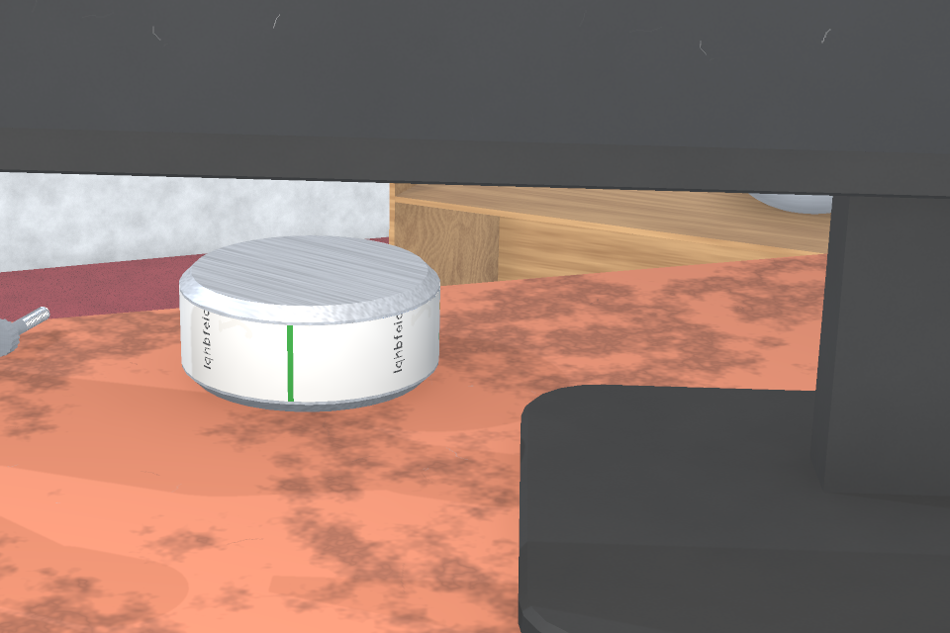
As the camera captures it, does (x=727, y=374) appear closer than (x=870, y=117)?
No

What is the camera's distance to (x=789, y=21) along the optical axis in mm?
447

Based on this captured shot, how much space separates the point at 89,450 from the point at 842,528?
0.720 ft

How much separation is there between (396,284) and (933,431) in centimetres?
17.9

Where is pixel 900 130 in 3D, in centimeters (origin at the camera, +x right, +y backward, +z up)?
(10.6, -45.5, 4.6)

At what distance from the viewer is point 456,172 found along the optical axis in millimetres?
463

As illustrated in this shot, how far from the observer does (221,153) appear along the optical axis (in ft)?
1.518

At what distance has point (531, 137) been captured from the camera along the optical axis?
45.9 cm

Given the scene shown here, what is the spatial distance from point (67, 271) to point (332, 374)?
10.734 feet

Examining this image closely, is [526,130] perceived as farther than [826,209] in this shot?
No

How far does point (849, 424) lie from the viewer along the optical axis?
0.492 meters

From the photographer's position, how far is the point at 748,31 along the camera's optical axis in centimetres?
44.9

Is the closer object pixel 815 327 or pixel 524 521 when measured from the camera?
pixel 524 521

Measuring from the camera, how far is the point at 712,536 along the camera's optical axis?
47.0 centimetres

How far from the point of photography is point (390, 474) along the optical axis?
0.528m

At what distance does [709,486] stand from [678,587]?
0.063 meters

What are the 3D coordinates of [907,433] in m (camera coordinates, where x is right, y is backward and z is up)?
(0.116, -0.492, -0.032)

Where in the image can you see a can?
(310, 322)
